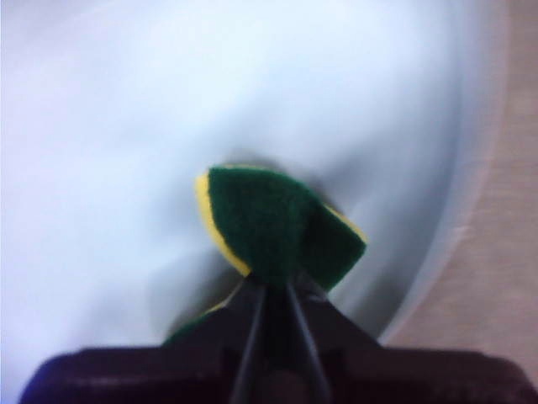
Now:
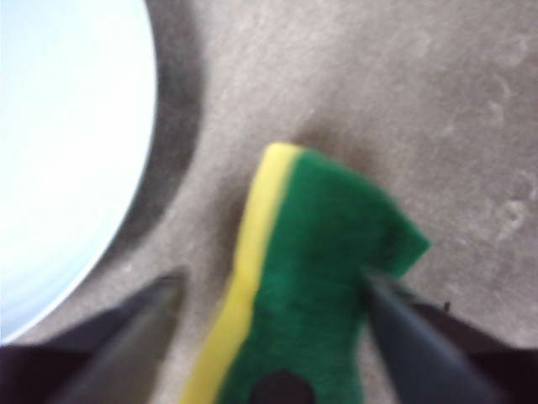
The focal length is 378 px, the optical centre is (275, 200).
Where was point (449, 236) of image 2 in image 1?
[430, 237]
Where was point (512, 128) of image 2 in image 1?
[459, 193]
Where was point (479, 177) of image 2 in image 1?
[444, 212]
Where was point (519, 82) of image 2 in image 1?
[463, 173]
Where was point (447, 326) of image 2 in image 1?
on the gripper
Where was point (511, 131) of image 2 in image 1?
[458, 194]
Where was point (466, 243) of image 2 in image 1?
[437, 242]
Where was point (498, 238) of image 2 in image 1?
[450, 243]
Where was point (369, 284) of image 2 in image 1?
on the gripper
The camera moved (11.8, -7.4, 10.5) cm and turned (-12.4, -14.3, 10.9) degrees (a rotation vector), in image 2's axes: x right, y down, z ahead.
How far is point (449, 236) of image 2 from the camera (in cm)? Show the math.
In image 1: (430, 237)
Lens distortion: small
With the camera's turn undone = (430, 237) rotated by (12.4, 14.3, -10.9) degrees = (555, 109)
Disparity in y = 109 - 236 = -127 px
Pixels from centre = 109 - 200 = -91 px
Depth = (focal length × move down - pixels from centre × move ahead) / disparity = (378 × (-7.4) - (-91) × 10.5) / (-127) = (-2797.2 - (-955.5)) / (-127) = -1841.7 / (-127) = 14.5 cm
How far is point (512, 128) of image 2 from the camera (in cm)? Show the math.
In image 1: (459, 193)
Lens distortion: small
With the camera's turn undone = (459, 193) rotated by (12.4, 14.3, -10.9) degrees = (592, 47)
Disparity in y = 47 - 128 = -81 px
Pixels from centre = 47 - 200 = -153 px
Depth = (focal length × move down - pixels from centre × move ahead) / disparity = (378 × (-7.4) - (-153) × 10.5) / (-81) = (-2797.2 - (-1606.5)) / (-81) = -1190.7 / (-81) = 14.7 cm
